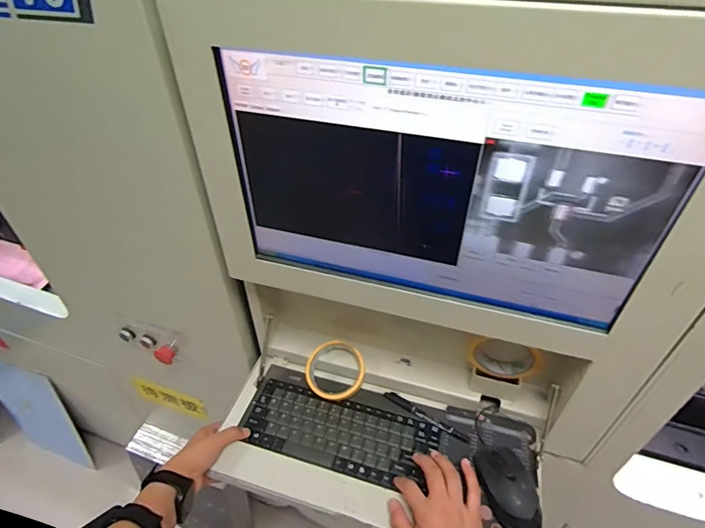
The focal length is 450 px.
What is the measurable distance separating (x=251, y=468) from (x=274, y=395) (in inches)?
4.46

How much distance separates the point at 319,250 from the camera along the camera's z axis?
0.554 metres

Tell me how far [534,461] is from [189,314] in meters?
1.106

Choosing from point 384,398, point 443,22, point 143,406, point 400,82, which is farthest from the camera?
point 143,406

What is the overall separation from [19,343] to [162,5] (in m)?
1.197

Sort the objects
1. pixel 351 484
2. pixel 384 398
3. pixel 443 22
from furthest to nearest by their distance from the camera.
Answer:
pixel 384 398 → pixel 351 484 → pixel 443 22

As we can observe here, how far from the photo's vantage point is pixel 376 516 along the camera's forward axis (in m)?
0.566

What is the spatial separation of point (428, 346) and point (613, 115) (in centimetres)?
45.3

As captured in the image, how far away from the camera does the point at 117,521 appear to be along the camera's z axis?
0.466 metres

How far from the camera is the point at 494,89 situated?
353mm

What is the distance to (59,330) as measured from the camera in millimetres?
1253

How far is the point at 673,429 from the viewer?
34.44 inches

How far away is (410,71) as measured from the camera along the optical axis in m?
0.366

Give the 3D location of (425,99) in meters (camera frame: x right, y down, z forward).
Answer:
(0.061, -0.138, 0.376)

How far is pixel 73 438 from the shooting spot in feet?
4.497

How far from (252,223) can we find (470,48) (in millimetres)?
320

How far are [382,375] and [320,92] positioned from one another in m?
0.448

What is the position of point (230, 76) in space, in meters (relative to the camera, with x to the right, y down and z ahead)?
(-0.114, -0.175, 0.414)

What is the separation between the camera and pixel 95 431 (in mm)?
1383

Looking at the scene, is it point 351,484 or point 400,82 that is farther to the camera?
point 351,484

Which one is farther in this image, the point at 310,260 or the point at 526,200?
the point at 310,260

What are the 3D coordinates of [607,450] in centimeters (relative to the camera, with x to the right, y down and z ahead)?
(33.8, 24.8, 59.8)

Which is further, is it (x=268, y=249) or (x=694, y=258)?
(x=268, y=249)
